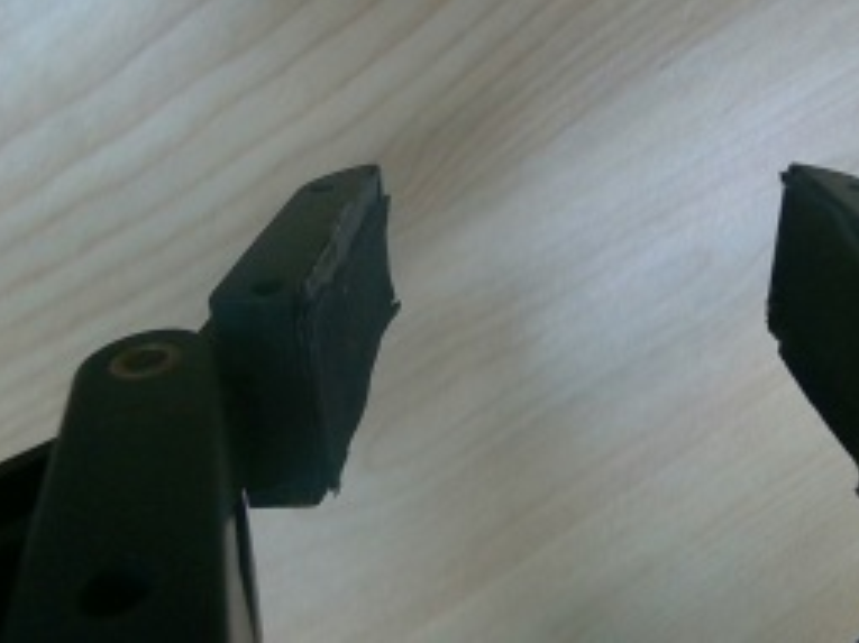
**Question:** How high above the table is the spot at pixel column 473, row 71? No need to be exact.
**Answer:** 0 cm

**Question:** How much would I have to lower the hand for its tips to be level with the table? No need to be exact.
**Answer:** 8 cm

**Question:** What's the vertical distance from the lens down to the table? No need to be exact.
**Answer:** 18 cm

